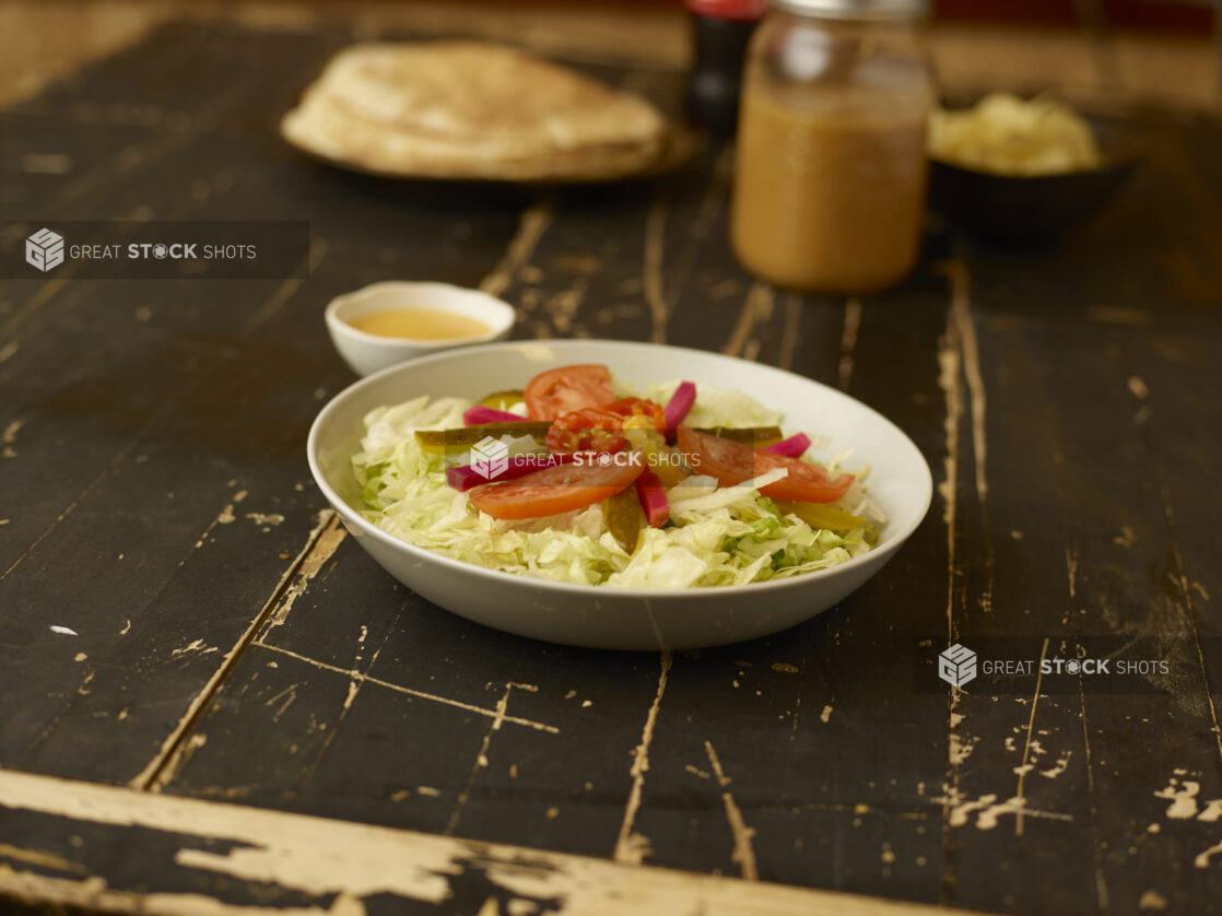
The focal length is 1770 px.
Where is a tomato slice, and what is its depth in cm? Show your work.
Position in the image: (556, 489)
Endpoints: (476, 506), (643, 468)
Size in pixels = √((643 - 476)² + (506 - 468)²) = 171 px
Physical size ≈ 6.2 cm
Distance = focal length · physical size / size in pixels = 1770 · 6.2 / 171 = 64.2 cm
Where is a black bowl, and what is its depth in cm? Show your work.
Position in the image: (1033, 191)
Endpoints: (935, 209), (1140, 160)
Size in pixels = √((1140 - 935)² + (209 - 160)²) = 211 px
Physical size ≈ 12.3 cm
Distance = focal length · physical size / size in pixels = 1770 · 12.3 / 211 = 103.2 cm
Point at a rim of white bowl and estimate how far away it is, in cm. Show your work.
Position in the image: (579, 587)
Endpoints: (306, 456), (927, 514)
Size in pixels = √((927 - 306)² + (514 - 456)²) = 624 px
Physical size ≈ 22.1 cm
Distance = focal length · physical size / size in pixels = 1770 · 22.1 / 624 = 62.7 cm
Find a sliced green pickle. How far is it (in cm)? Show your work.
Position in the image: (820, 514)
Endpoints: (776, 505), (864, 523)
Size in pixels = √((864 - 776)² + (523 - 505)²) = 90 px
Physical size ≈ 3.4 cm
Distance = focal length · physical size / size in pixels = 1770 · 3.4 / 90 = 66.9 cm
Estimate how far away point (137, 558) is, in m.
0.695
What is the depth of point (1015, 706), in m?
0.646
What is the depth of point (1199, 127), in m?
1.391
